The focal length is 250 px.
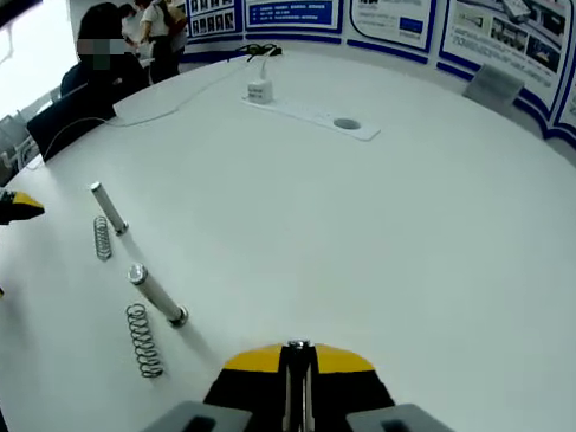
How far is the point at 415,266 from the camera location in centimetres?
17.4

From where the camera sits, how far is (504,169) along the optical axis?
0.29m

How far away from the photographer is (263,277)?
0.17 m

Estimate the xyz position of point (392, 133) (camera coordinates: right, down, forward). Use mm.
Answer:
(154, -126, 336)

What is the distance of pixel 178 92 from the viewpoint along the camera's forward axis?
52.5 centimetres

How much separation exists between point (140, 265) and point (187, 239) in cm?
8.8

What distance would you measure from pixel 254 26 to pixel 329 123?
2673 mm

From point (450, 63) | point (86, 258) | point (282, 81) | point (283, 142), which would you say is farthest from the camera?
point (450, 63)

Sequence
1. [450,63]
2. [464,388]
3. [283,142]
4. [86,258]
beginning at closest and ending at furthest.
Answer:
1. [464,388]
2. [86,258]
3. [283,142]
4. [450,63]

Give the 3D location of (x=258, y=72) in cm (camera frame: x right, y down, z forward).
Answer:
(-8.5, -39.5, 60.4)

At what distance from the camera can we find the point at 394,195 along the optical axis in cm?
23.3

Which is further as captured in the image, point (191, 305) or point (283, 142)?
point (283, 142)

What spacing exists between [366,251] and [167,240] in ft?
0.55

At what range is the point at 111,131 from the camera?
40.4 cm

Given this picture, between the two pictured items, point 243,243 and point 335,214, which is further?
point 335,214

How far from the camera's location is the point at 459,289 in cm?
15.7

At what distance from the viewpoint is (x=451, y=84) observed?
54.66 inches

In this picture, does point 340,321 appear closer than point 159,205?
Yes

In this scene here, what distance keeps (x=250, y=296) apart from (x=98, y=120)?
0.61 meters

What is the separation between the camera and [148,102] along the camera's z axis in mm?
508

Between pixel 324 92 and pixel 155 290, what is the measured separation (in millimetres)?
472

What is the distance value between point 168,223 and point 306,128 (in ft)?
0.74

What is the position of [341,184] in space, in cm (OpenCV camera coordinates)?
(5.4, -3.3, 24.7)
